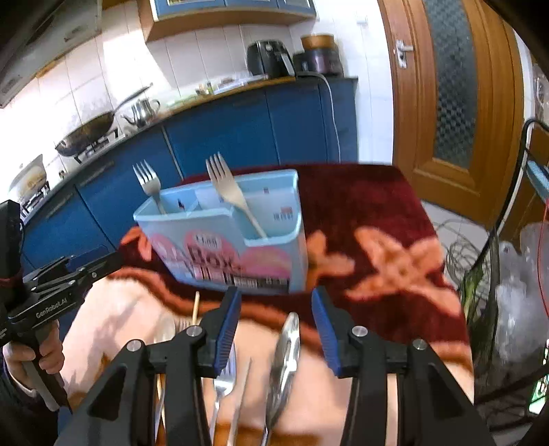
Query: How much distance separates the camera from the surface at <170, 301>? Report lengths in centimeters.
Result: 23.9 centimeters
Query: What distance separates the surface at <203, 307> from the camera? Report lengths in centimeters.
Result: 22.6 centimeters
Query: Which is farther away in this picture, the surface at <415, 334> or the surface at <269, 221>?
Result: The surface at <269, 221>
